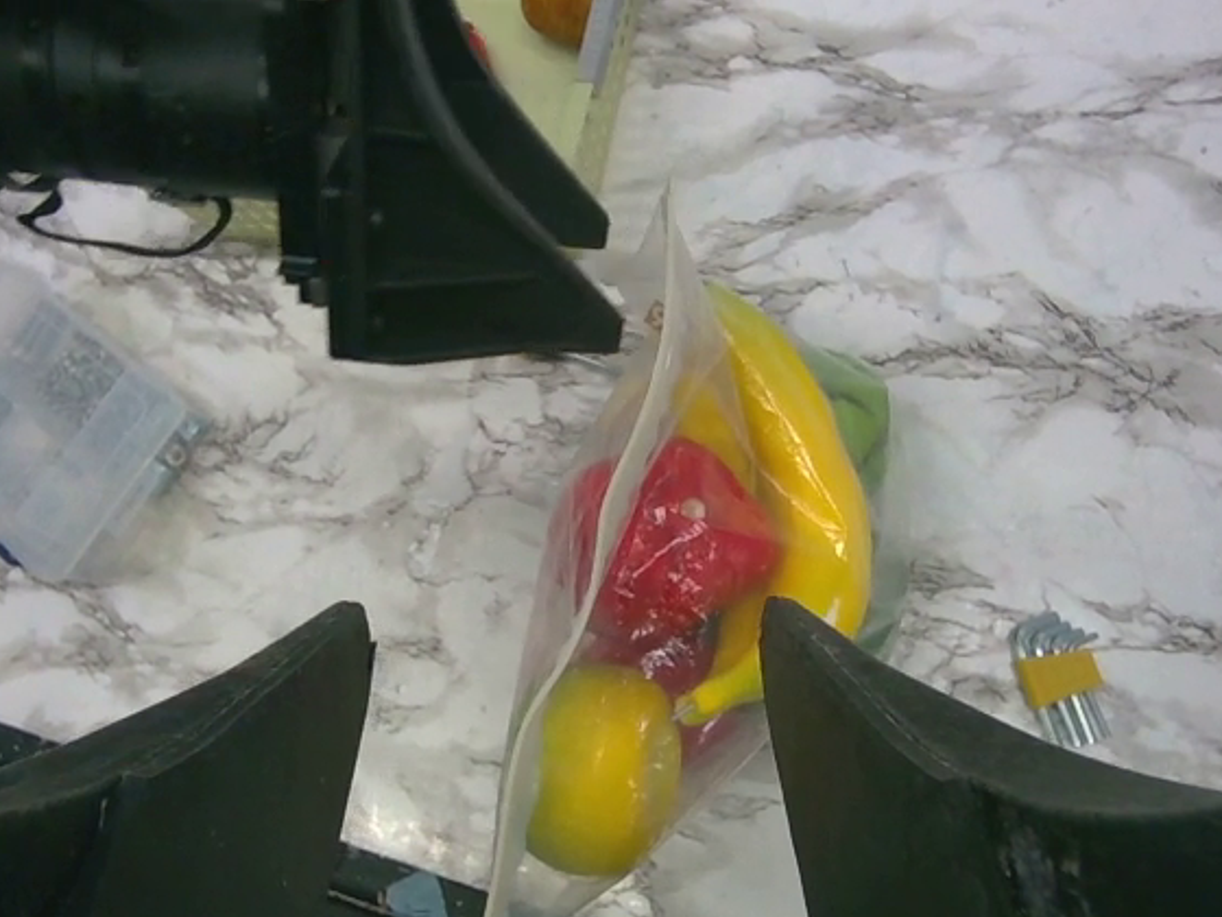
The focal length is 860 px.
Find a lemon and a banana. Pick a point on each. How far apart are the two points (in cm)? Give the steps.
Lemon: pixel (598, 771), depth ≈ 28.7 cm
Banana: pixel (799, 494), depth ≈ 31.4 cm
Gap in the image plane ≈ 11.9 cm
Depth gap = 31.4 - 28.7 = 2.7 cm
Total distance = √(gap in the image plane² + depth gap²) = √(11.9² + 2.7²) = 12.2 cm
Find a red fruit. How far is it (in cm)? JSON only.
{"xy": [666, 560], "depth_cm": 30.5}
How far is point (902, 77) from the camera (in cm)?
48.7
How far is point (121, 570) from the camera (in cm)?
53.7
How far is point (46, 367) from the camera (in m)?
0.550
